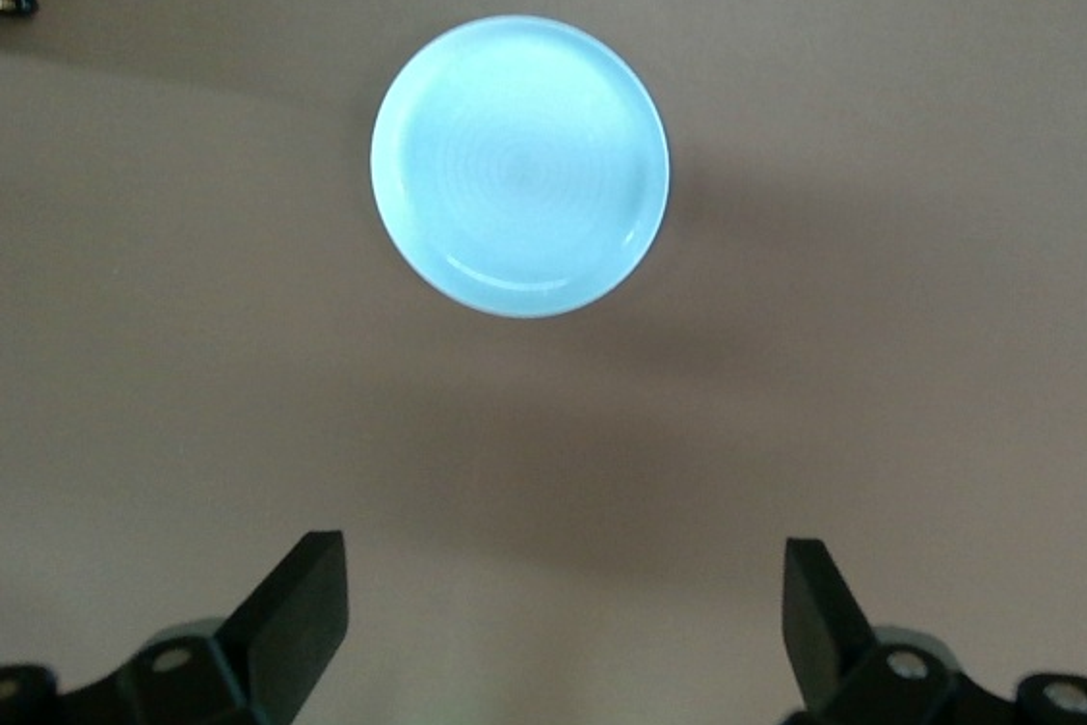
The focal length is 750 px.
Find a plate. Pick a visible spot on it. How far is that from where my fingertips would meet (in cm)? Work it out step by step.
Where the fingertips would meet: at (572, 556), depth ≈ 16.4 cm
Plate: at (521, 147), depth ≈ 47.7 cm
Forward = object depth - fingertip depth = 47.7 - 16.4 = 31.3 cm
Right of the fingertips ≈ -5.3 cm
Down from the fingertips ≈ -14.7 cm
Straight-line distance = √(forward² + right² + down²) = √(31.3² + (-5.3)² + (-14.7)²) = 35.0 cm
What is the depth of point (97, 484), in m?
0.560
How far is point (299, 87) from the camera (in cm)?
47.1
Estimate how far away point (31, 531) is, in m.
0.573
